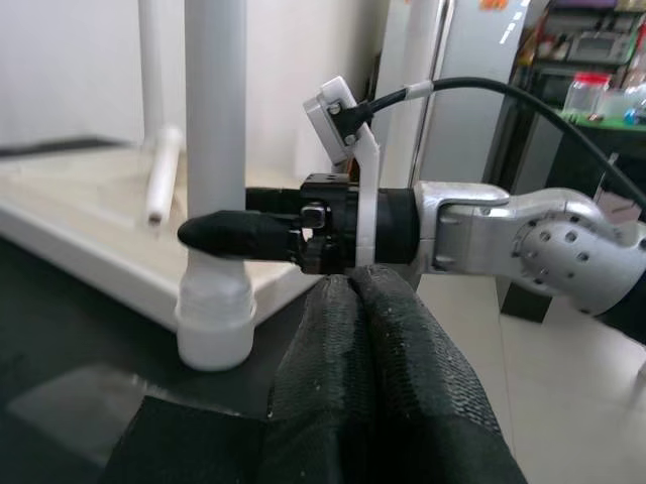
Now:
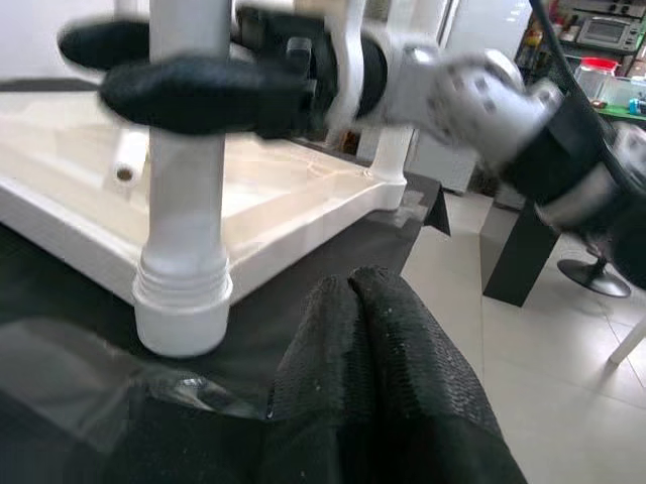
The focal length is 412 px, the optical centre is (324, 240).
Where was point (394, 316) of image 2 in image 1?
on the gripper
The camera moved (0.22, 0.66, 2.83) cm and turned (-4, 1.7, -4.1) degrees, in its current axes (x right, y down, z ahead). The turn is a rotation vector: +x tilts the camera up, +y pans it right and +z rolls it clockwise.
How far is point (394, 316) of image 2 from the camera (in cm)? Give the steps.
In image 1: it moves with the camera, so can't triangulate
Depth ≈ 7.1 cm
